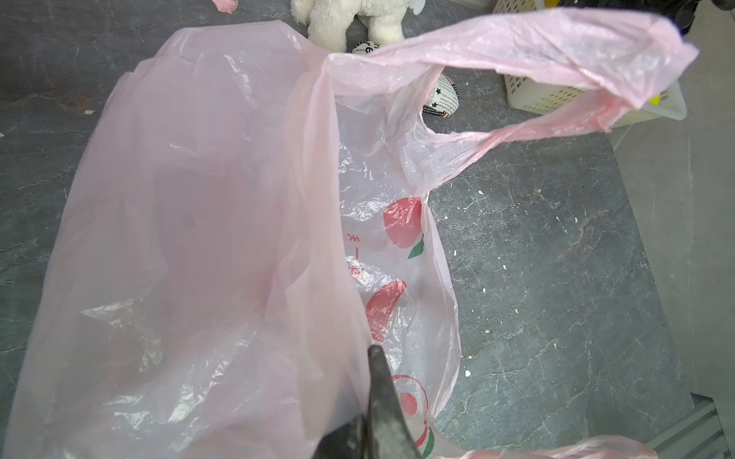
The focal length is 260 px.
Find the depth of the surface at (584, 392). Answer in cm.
36.7 cm
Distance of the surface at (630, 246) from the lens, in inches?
19.2 in
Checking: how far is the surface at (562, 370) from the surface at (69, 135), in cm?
61.6 cm
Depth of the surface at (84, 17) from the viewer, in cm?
25.1 cm
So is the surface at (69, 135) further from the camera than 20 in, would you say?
no
